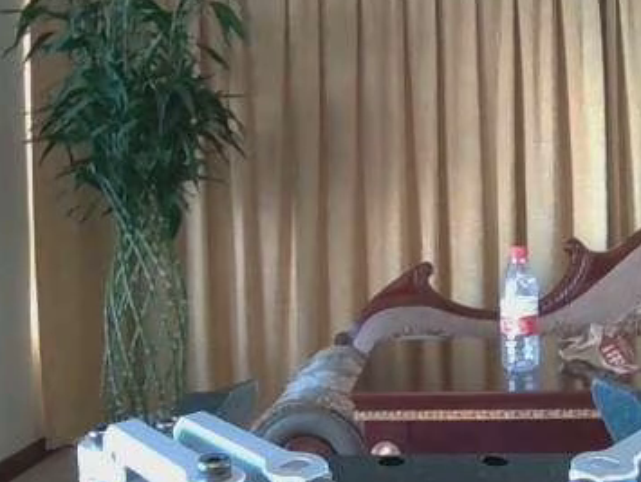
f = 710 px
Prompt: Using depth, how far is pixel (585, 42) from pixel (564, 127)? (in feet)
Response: 1.3

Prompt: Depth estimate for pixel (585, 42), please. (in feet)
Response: 10.0

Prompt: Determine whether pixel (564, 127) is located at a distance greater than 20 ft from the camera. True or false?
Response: False

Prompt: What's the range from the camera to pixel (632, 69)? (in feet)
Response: 10.0

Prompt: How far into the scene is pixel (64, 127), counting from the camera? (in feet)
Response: 8.3

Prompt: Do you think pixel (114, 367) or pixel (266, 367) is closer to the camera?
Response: pixel (114, 367)

